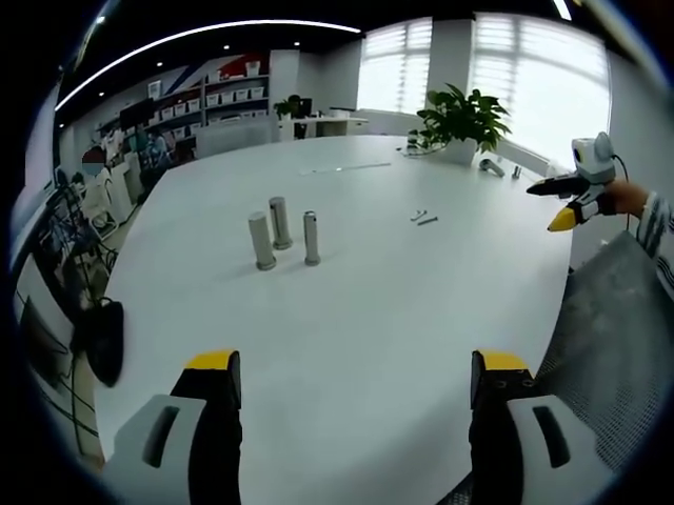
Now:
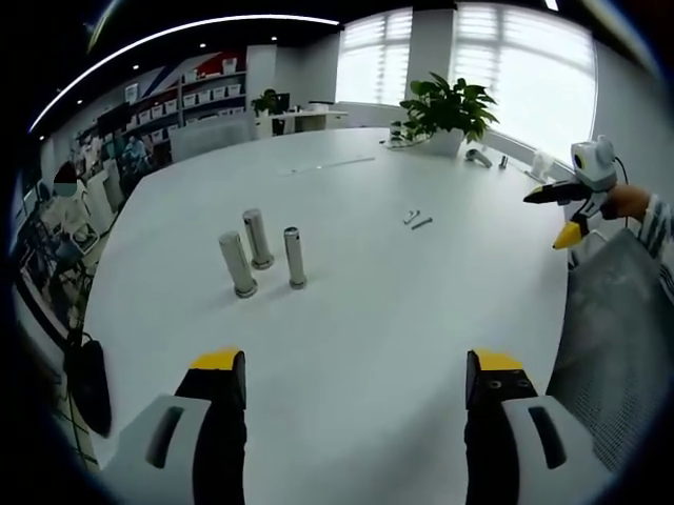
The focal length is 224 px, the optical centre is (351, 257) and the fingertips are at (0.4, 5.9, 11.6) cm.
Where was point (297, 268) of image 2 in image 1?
[313, 247]
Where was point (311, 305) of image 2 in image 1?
[322, 279]
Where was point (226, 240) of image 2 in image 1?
[255, 218]
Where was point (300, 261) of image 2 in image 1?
[316, 242]
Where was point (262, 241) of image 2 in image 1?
[284, 225]
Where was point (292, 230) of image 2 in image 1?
[310, 213]
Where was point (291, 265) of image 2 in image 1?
[307, 245]
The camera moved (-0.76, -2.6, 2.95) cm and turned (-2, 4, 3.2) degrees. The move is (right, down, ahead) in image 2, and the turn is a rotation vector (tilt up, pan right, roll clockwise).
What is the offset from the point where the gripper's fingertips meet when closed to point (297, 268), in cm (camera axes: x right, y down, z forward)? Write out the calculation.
Same point in image 1: (313, 247)
Lens distortion: small
Corrected for the turn = (313, 247) rotated by (2, -4, -3.2) degrees = (296, 242)
Disparity in y = 242 − 268 = -26 px
Pixels from centre = 242 − 257 = -15 px
Depth = (focal length × move down − pixels from centre × move ahead) ÷ disparity = (224 × (-2.6) − (-15) × 2.95) ÷ (-26) = (-582.4 − (-44.25)) ÷ (-26) = -538.15 ÷ (-26) = 20.7 cm
Right of the camera = (x − centre x) × depth ÷ focal length = (297 − 351) × 20.7 ÷ 224 = -5.0 cm
Down from the camera = (y − centre y) × depth ÷ focal length = (268 − 257) × 20.7 ÷ 224 = 1.0 cm
From the fingertips = (right, down, depth) − fingertips = (-5.0, 1.0, 20.7) − (0.4, 5.9, 11.6) = (-5.4, -4.9, 9.1) cm
Between the fingers? no
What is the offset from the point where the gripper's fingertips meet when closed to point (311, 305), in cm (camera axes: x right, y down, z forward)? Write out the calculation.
Same point in image 1: (322, 279)
Lens distortion: small
Corrected for the turn = (322, 279) rotated by (2, -4, -3.2) degrees = (307, 273)
Disparity in y = 273 − 305 = -32 px
Pixels from centre = 273 − 257 = 16 px
Depth = (focal length × move down − pixels from centre × move ahead) ÷ disparity = (224 × (-2.6) − 16 × 2.95) ÷ (-32) = (-582.4 − 47.2) ÷ (-32) = -629.6 ÷ (-32) = 19.7 cm
Right of the camera ≈ -3.7 cm
Down from the camera ≈ 4.4 cm
From the fingertips = (right, down, depth) − fingertips = (-3.7, 4.4, 19.7) − (0.4, 5.9, 11.6) = (-4.1, -1.5, 8.1) cm
Between the fingers? no
